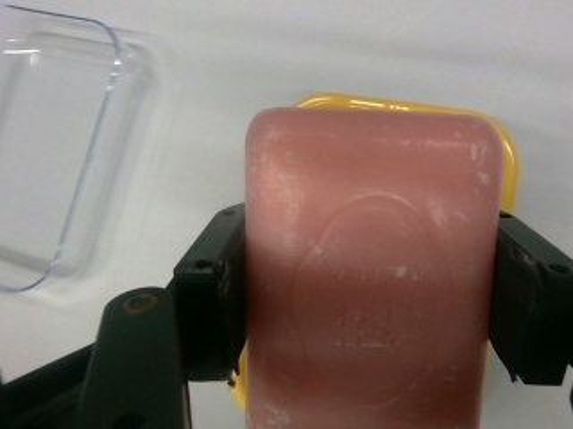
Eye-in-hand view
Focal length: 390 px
I'd like the distance from the camera to pixel 335,308. In centimetres, please. A rough figure will do. Number only.

7

What distance is the pink soap bar seen at 369,276 from the camera at, in centimetres? A rough figure will do. Number only.

7

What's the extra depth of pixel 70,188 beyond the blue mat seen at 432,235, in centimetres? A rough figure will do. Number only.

blue mat not visible

Straight-line distance, pixel 219,47 to pixel 42,92, in centimetres? A rough figure will do. Number only.

11

